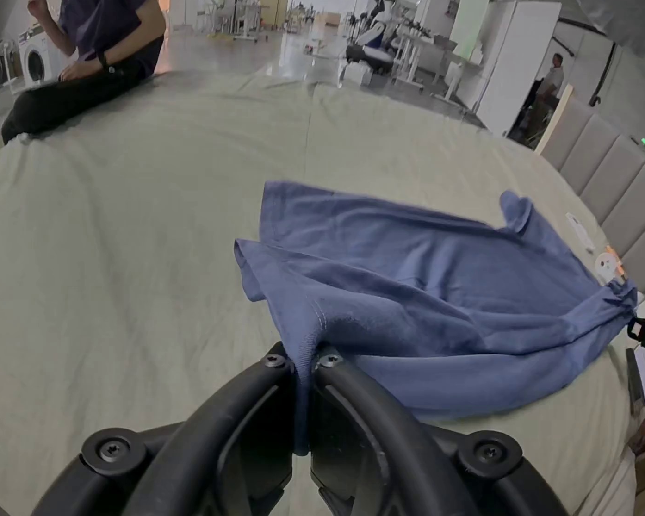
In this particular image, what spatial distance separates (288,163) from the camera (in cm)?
41.4

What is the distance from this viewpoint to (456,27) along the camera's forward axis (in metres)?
2.649

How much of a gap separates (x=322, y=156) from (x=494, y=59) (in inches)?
142.54

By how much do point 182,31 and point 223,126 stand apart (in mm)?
6871

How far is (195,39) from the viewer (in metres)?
3.569

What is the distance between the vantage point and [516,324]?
275 millimetres

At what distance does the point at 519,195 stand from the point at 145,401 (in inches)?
32.27

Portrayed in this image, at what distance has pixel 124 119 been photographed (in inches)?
16.77

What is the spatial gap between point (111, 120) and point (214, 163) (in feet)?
1.171

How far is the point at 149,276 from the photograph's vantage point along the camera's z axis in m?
0.239

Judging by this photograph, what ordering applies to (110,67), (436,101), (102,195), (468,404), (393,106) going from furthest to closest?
(436,101), (393,106), (110,67), (102,195), (468,404)

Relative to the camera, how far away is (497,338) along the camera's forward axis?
26.5 centimetres

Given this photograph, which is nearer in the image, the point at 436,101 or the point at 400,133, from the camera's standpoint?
the point at 400,133

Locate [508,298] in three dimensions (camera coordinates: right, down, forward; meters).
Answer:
(0.275, 0.067, 0.330)

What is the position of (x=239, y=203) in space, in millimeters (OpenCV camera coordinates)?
(-110, -72, 334)

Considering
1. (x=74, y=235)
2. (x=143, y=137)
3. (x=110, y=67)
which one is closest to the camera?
(x=74, y=235)

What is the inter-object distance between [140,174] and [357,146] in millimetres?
409

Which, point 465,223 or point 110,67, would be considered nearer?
point 465,223

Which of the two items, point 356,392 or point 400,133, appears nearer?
point 356,392

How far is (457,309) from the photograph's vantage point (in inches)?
11.27

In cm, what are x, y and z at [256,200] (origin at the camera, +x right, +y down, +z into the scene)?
(-9.0, -7.8, 34.3)

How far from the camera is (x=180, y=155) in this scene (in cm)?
37.3

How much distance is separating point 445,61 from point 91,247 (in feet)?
17.594
